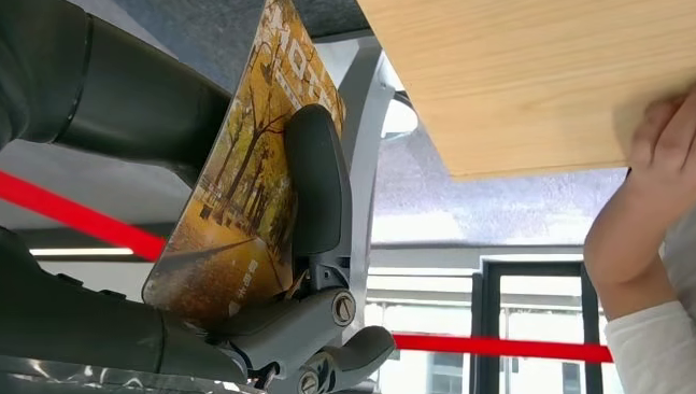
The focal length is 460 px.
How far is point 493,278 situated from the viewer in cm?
373.6

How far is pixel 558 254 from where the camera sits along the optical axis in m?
3.379

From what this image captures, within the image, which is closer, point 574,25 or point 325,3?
point 574,25

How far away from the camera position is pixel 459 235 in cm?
332.4

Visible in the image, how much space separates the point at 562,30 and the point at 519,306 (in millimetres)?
3695

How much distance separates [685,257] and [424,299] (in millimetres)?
3360

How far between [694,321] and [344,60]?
1175 mm

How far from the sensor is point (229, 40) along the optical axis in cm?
166.2

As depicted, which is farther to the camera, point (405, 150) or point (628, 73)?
point (405, 150)

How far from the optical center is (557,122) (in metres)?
0.447

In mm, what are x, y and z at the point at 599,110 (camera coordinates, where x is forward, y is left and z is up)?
(424, -216, 74)

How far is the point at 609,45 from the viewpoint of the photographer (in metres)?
0.352

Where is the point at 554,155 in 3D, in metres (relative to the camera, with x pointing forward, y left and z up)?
(0.502, -0.212, 0.042)

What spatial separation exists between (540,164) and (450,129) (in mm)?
122

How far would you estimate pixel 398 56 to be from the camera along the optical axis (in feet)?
1.233

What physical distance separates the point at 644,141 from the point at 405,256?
339.0 centimetres

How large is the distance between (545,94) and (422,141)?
1769mm

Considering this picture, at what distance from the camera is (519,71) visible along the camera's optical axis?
384 mm

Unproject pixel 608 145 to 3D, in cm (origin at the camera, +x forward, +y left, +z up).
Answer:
(47.7, -25.2, 4.9)

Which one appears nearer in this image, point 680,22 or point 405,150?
point 680,22

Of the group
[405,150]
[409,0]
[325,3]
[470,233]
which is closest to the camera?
[409,0]

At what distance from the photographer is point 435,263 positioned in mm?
3671

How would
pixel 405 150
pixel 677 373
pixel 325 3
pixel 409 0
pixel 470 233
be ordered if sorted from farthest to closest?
pixel 470 233 → pixel 405 150 → pixel 325 3 → pixel 677 373 → pixel 409 0
